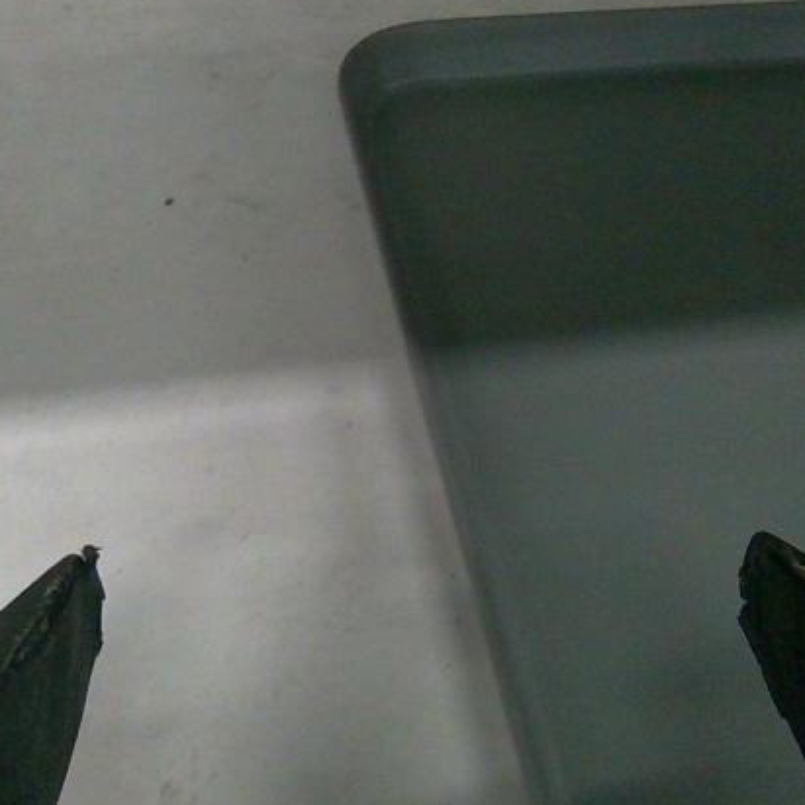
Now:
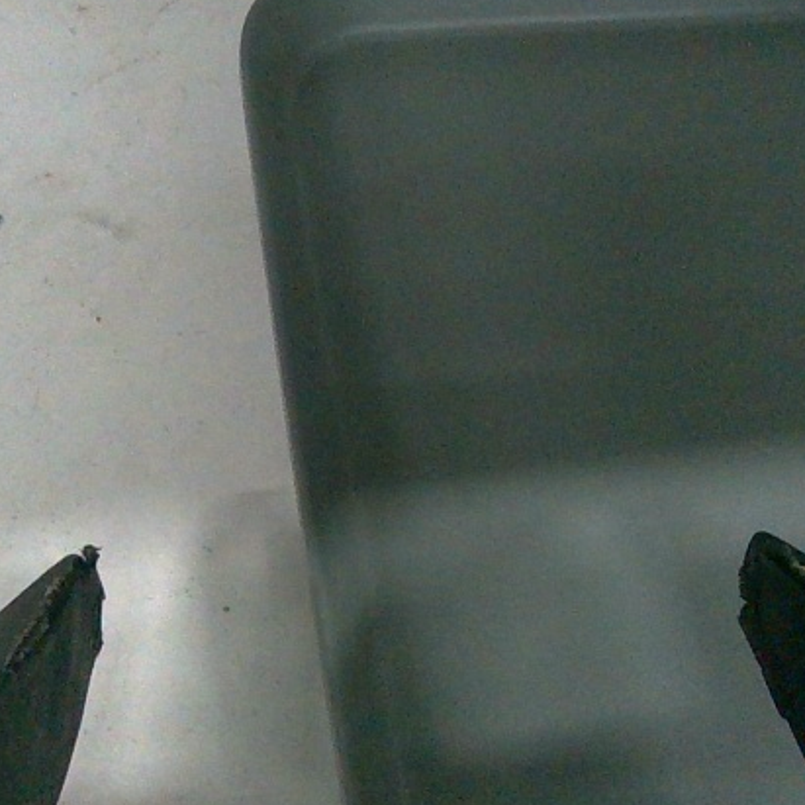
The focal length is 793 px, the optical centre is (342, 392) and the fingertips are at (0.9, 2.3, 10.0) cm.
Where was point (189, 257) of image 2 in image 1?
[306, 222]
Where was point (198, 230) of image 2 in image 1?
[312, 206]
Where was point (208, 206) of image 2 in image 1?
[317, 192]
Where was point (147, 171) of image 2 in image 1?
[271, 171]
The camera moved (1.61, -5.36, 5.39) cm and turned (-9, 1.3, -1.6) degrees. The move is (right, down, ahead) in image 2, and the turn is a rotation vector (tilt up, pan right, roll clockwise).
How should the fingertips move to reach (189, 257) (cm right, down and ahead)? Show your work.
Same point in image 1: (306, 222)
Lens distortion: small
Corrected for the turn = (306, 222) rotated by (9, -1.3, 1.6) degrees = (293, 84)
Disparity in y = 84 - 257 = -173 px
Pixels from centre = 84 - 392 = -308 px
Depth = (focal length × move down - pixels from centre × move ahead) / disparity = (793 × (-5.36) - (-308) × 5.39) / (-173) = (-4250.48 - (-1660.12)) / (-173) = -2590.36 / (-173) = 15.0 cm
Right of the camera = (x - centre x) × depth / focal length = (189 - 342) × 15.0 / 793 = -2.9 cm
Down from the camera = (y - centre y) × depth / focal length = (257 - 392) × 15.0 / 793 = -2.6 cm
From the fingertips = (right, down, depth) - fingertips = (-2.9, -2.6, 15.0) - (0.9, 2.3, 10.0) = (-3.8, -4.9, 5.0) cm
Would closing now pinch that exact spot? no
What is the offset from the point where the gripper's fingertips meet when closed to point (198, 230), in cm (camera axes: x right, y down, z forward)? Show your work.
Same point in image 1: (312, 206)
Lens distortion: small
Corrected for the turn = (312, 206) rotated by (9, -1.3, 1.6) degrees = (299, 67)
Disparity in y = 67 - 230 = -163 px
Pixels from centre = 67 - 392 = -325 px
Depth = (focal length × move down - pixels from centre × move ahead) / disparity = (793 × (-5.36) - (-325) × 5.39) / (-163) = (-4250.48 - (-1751.75)) / (-163) = -2498.73 / (-163) = 15.3 cm
Right of the camera = (x - centre x) × depth / focal length = (198 - 342) × 15.3 / 793 = -2.8 cm
Down from the camera = (y - centre y) × depth / focal length = (230 - 392) × 15.3 / 793 = -3.1 cm
From the fingertips = (right, down, depth) - fingertips = (-2.8, -3.1, 15.3) - (0.9, 2.3, 10.0) = (-3.7, -5.4, 5.3) cm
Would closing now pinch that exact spot? no
